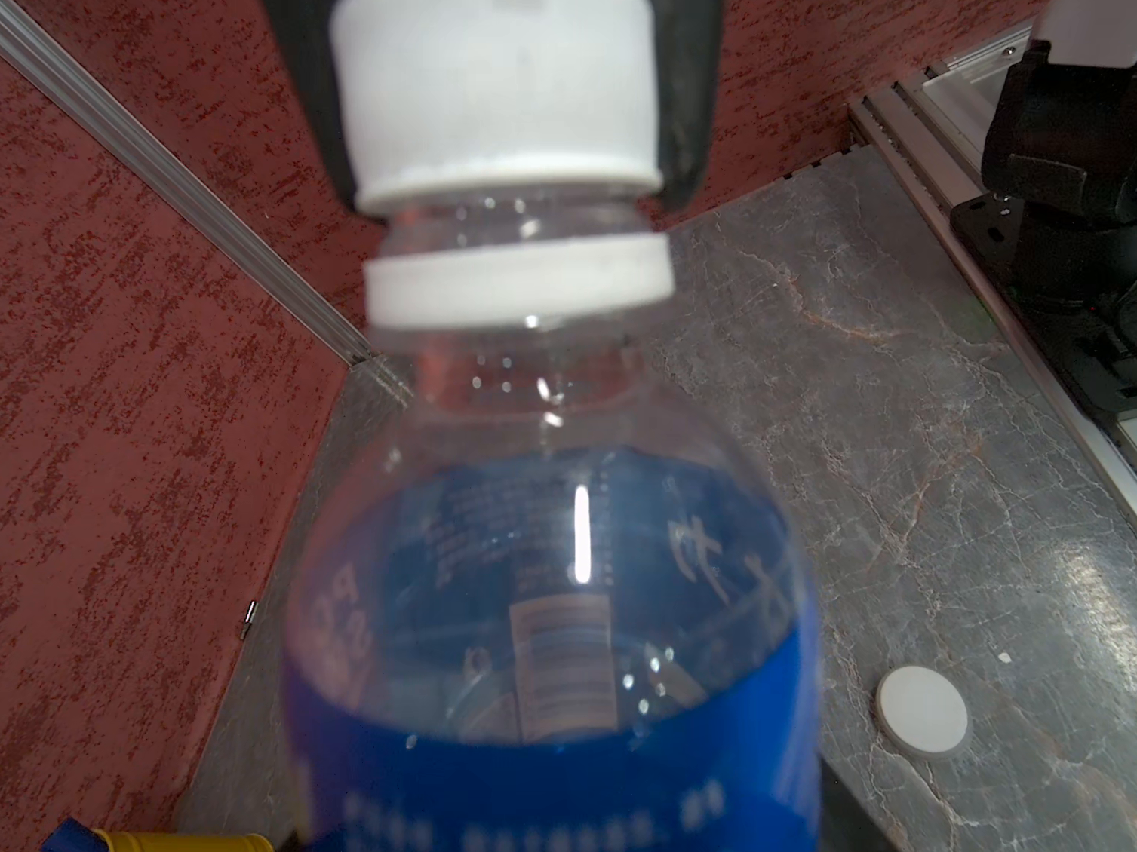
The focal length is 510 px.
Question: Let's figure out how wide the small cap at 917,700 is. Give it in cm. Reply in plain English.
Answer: A grasp on the small cap at 917,700 requires a jaw opening of about 4.0 cm.

